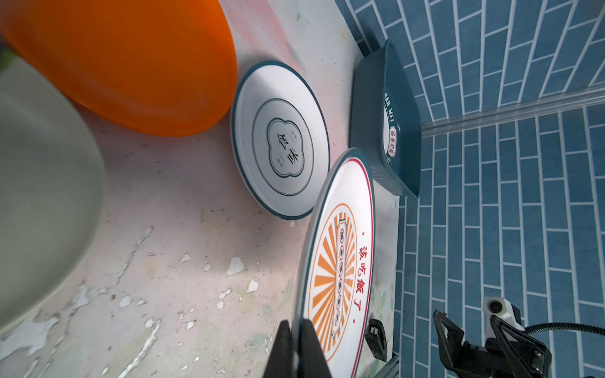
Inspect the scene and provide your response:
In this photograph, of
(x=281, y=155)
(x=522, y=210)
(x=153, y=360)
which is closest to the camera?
(x=153, y=360)

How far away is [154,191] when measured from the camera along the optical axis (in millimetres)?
170

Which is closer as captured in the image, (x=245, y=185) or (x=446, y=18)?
(x=245, y=185)

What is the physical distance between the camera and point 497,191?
2.047 feet

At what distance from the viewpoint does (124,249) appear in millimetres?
155

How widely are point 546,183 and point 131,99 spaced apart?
890 mm

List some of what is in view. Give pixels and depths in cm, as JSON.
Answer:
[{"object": "pale cream plate", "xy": [43, 196], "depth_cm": 12.6}]

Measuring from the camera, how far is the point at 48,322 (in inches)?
4.99

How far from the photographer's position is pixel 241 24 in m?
0.23

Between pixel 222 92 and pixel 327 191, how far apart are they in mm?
157

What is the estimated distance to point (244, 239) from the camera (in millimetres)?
236

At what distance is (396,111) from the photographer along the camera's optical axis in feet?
1.98

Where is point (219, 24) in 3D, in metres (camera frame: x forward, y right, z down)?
(0.195, -0.069, -0.157)

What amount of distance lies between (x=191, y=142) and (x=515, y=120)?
34.87 inches

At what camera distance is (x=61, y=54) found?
127mm

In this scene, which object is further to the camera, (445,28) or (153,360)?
(445,28)

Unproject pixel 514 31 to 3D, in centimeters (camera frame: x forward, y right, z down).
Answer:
(43.0, 44.3, -33.0)

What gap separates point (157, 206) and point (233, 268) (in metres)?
0.09
